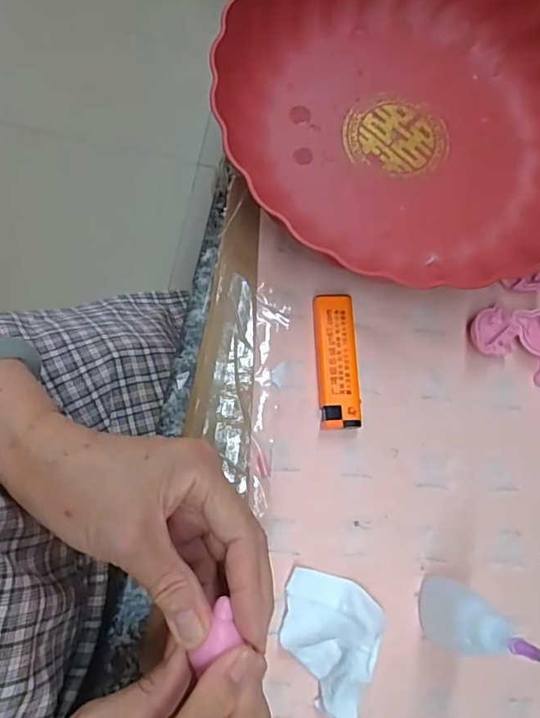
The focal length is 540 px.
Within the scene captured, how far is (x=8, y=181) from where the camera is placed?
4.169ft

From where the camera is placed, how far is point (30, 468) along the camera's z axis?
226 mm

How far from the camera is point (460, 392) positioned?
1.128 feet

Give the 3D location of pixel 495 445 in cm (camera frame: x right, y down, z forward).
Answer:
(13.4, 5.3, 33.6)

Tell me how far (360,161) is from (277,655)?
308 millimetres

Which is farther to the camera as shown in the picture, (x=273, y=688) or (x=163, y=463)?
(x=273, y=688)

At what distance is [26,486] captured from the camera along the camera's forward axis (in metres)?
0.23

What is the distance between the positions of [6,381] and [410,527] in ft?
0.77

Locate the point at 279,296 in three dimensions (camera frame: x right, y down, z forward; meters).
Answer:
(0.005, -0.039, 0.345)

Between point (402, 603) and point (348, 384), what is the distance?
127mm

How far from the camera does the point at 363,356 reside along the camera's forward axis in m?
0.34

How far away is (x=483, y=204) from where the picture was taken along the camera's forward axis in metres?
0.37

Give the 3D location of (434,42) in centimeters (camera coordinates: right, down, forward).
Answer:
(11.8, -22.9, 41.2)

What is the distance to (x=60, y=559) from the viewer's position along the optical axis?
0.932 ft

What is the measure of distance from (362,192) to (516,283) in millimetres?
112

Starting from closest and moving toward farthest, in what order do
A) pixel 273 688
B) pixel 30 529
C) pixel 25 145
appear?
pixel 30 529, pixel 273 688, pixel 25 145

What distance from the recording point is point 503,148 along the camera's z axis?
392mm

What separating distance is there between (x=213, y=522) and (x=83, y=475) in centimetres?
6.0

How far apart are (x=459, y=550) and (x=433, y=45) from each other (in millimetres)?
350

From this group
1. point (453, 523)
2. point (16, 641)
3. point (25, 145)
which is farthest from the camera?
point (25, 145)

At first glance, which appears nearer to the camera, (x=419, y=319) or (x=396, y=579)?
(x=396, y=579)

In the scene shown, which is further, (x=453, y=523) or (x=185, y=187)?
(x=185, y=187)

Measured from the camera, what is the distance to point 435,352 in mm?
349
